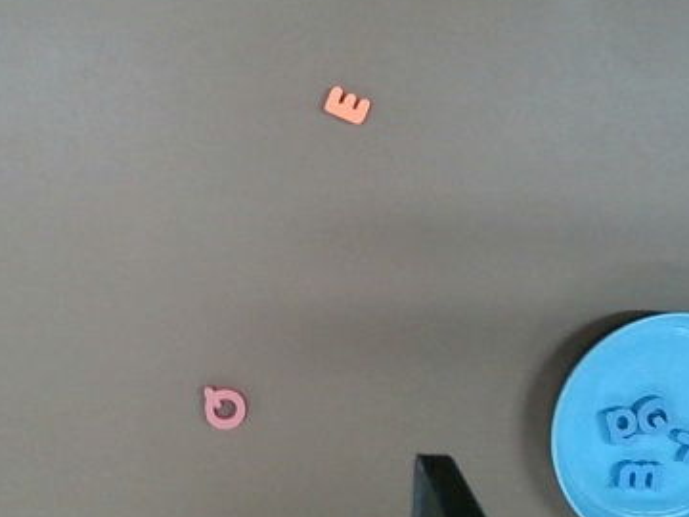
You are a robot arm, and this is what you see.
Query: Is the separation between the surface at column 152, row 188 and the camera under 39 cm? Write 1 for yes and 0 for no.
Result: 0
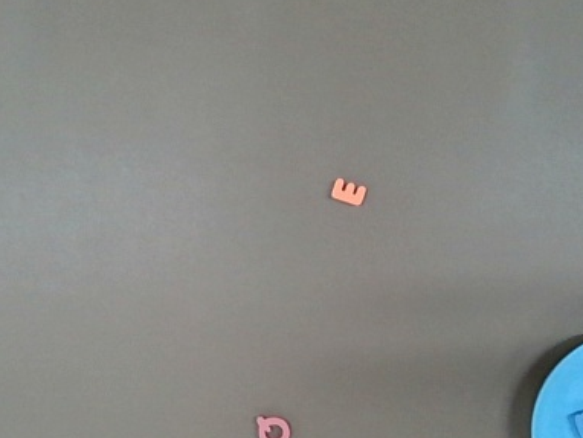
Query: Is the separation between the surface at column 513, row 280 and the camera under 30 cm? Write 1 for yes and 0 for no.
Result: 0
